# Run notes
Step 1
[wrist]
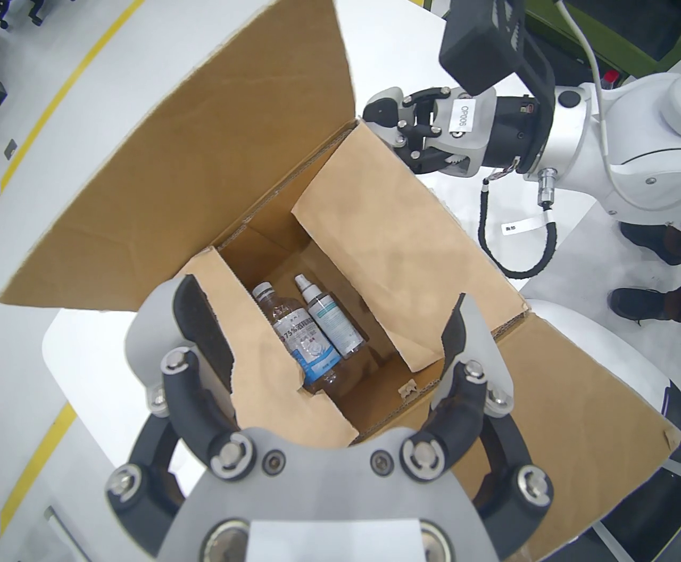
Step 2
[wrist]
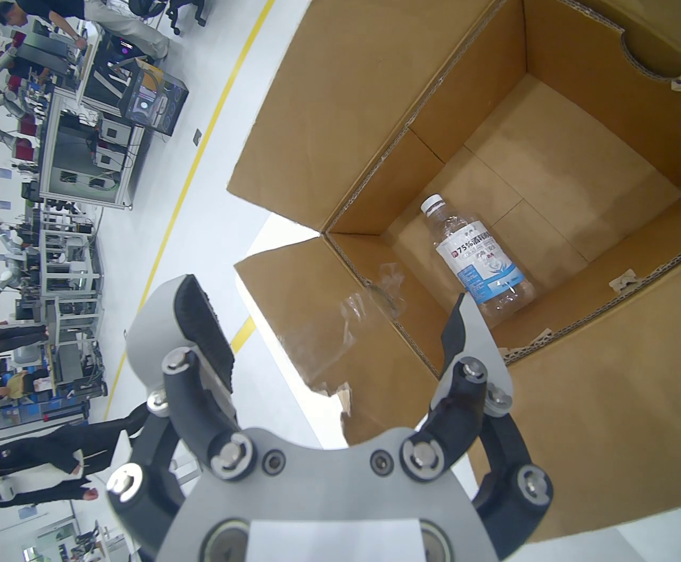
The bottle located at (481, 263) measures 0.064 meters across.
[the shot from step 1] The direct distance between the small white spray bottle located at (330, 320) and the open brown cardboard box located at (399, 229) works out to 0.170 meters.
